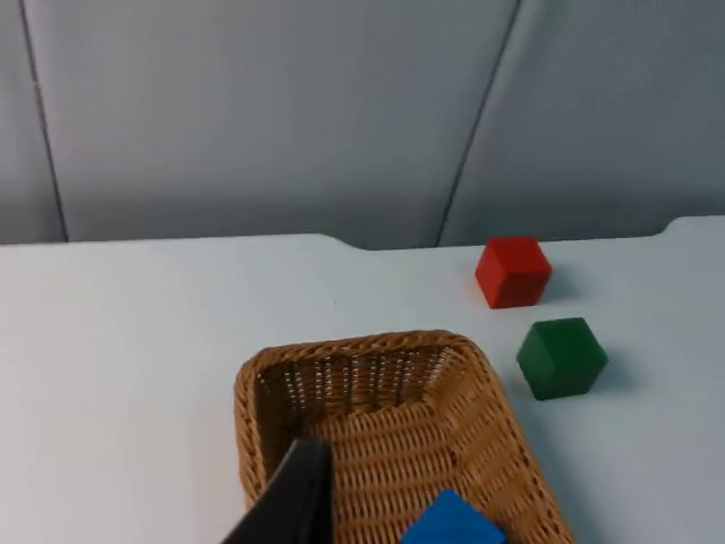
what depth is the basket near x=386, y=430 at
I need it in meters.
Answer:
0.557 m
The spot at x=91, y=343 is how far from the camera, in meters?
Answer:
0.590 m
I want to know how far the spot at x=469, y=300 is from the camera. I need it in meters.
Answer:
0.686 m
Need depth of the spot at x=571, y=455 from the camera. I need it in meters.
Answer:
0.577 m
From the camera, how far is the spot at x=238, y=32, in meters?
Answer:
0.596 m
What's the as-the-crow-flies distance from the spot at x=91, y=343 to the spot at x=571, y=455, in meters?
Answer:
0.411 m
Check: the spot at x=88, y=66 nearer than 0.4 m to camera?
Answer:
No
